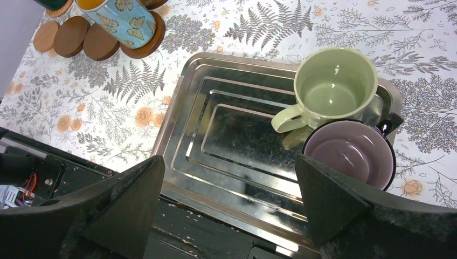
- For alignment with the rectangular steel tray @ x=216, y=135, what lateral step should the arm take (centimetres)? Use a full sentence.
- The off-center distance of the rectangular steel tray @ x=216, y=135 from the gripper centerline is 2.4cm to the left.
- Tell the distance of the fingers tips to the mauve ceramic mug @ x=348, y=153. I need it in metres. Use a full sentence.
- The mauve ceramic mug @ x=348, y=153 is located 0.229m from the end effector's fingertips.
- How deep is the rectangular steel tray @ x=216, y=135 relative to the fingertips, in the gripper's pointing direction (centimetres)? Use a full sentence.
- The along-axis distance from the fingertips to the rectangular steel tray @ x=216, y=135 works out to 16.4cm.
